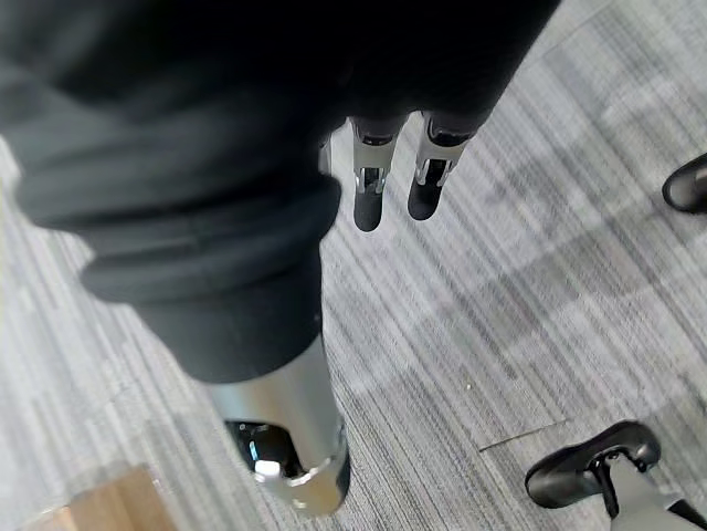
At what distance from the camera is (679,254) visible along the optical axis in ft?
1.61

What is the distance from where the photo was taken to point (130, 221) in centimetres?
6.3

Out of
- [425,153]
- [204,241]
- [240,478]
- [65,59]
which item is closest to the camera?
[65,59]

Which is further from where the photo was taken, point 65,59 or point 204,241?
point 204,241

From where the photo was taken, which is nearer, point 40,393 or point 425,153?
point 425,153

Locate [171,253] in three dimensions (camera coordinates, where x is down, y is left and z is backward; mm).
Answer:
(-5, 34, -66)

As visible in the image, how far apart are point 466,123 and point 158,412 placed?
0.95m

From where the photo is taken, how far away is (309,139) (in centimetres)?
6.2

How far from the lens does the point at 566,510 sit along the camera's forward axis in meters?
0.52

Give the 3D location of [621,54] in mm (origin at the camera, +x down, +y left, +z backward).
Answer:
(-358, -443, -526)

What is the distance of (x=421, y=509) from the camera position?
596mm

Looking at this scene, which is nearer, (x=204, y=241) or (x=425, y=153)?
(x=204, y=241)

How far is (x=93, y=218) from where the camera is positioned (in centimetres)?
6.1

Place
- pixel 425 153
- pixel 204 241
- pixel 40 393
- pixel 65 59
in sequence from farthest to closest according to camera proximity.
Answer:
1. pixel 40 393
2. pixel 425 153
3. pixel 204 241
4. pixel 65 59

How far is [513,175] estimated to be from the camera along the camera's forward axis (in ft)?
1.83

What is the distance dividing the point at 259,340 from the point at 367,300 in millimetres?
554

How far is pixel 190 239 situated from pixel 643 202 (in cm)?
66.6

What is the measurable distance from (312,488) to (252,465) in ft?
0.07

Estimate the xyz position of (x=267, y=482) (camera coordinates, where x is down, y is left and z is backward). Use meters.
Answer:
(0.064, 0.024, -0.106)

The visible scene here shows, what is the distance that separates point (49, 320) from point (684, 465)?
5.041ft

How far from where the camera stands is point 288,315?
0.08 metres

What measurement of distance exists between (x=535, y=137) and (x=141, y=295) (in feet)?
2.12

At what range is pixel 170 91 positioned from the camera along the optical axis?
0.05m
